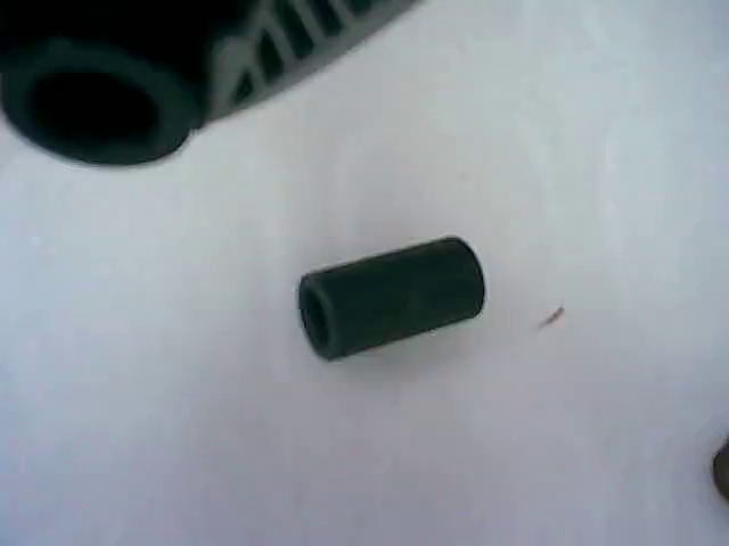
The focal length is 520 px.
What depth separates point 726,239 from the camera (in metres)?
0.209

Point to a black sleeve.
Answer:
[393,298]
